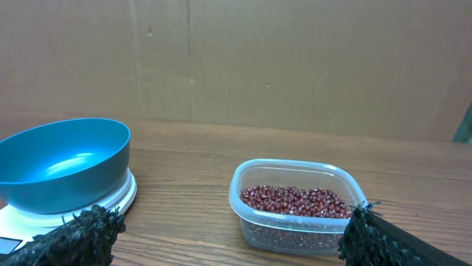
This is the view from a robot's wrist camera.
**Question:** If the gripper is at the image centre, which way, right or left, must it move in the image to get away from the blue bowl near <64, 159>?
**Answer:** right

**Question:** If the image is split into two equal columns numbered 0 and 1 from the right, which holds the white scale near <23, 224>, column 1 or column 0?
**Answer:** column 1

**Question:** If you read the photo like a line of English text, does the white scale near <23, 224> come after or before the middle?
**Answer:** before

**Question:** If you counted objects on each side of the photo's vertical midline, which side's count, left or right, would include the blue bowl near <64, 159>?
**Answer:** left

